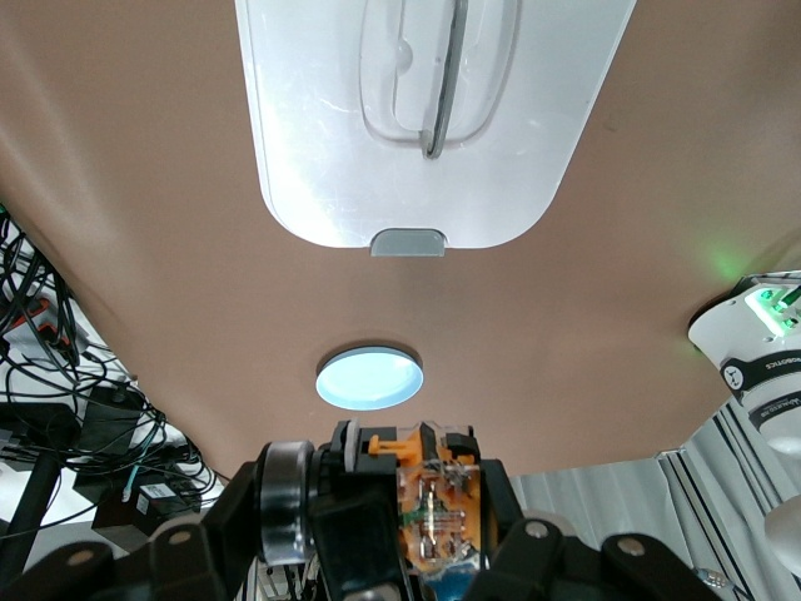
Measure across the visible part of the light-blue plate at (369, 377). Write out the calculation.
True size ≈ 18.1 cm
Opposite edges: (315, 381), (422, 372)
Size in pixels = √((422 − 315)² + (381 − 372)²) = 107 px
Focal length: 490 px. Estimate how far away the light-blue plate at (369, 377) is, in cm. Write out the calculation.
Distance from the camera = focal length × true size ÷ size in pixels = 490 × 18.1 ÷ 107 = 82.9 cm
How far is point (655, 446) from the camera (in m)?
1.24
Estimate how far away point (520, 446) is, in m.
1.15
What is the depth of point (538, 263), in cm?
67.4
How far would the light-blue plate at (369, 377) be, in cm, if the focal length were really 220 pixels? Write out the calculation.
Distance from the camera = focal length × true size ÷ size in pixels = 220 × 18.1 ÷ 107 = 37.2 cm
